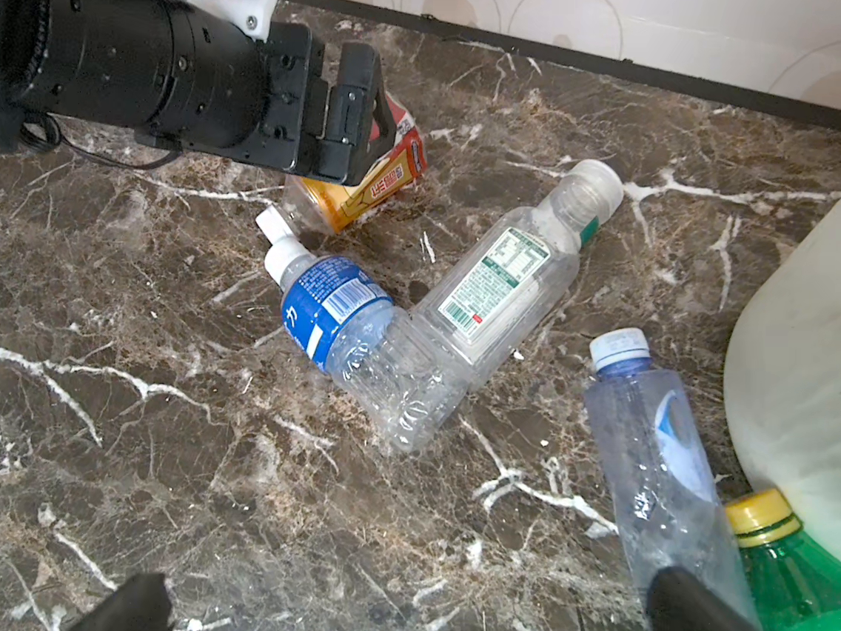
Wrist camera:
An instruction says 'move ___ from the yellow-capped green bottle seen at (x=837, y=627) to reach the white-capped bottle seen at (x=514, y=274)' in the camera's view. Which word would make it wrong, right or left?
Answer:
right
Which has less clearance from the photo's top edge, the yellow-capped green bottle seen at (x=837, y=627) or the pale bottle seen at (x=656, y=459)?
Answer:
the pale bottle
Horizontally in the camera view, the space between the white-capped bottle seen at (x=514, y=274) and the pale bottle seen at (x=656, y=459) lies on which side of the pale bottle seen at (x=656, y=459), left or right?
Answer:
left
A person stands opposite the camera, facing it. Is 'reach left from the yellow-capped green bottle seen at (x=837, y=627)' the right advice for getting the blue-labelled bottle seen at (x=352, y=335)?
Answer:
no
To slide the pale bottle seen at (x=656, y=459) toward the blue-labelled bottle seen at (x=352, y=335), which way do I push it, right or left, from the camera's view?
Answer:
left
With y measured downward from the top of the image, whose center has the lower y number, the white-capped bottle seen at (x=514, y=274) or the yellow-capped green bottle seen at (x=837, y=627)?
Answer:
the white-capped bottle
